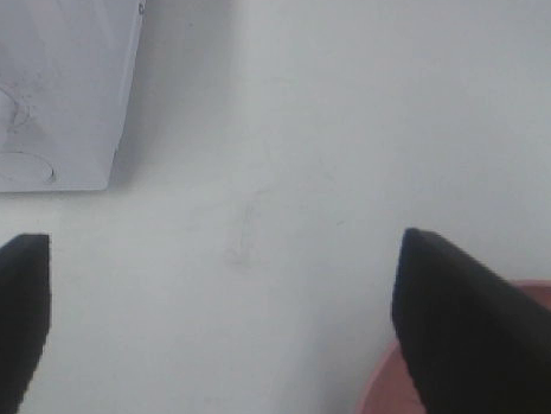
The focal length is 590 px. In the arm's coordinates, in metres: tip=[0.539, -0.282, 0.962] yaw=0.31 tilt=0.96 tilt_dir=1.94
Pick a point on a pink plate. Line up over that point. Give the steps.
Pink plate: pixel (390, 405)
Going straight down, the gripper lands: below the image
Gap right in the image ≈ 0.071 m
Gap up in the image ≈ 0.008 m
Image right, in the arm's axes = (cos(yaw), sin(yaw)) = (cos(0.31), sin(0.31)) = (0.952, 0.305)
Image up, in the arm's axes = (-sin(yaw), cos(yaw)) = (-0.305, 0.952)
Move = gap right × image right + gap up × image up = 0.071 × (0.952, 0.305) + 0.008 × (-0.305, 0.952) = (0.065, 0.029) m
Target = tip + move = (0.539, -0.282) + (0.065, 0.029) = (0.604, -0.253) m
Length of the move = √(0.065² + 0.029²) = 0.071 m
Lined up already (within 0.02 m)? 0.071 ≥ 0.02, so no
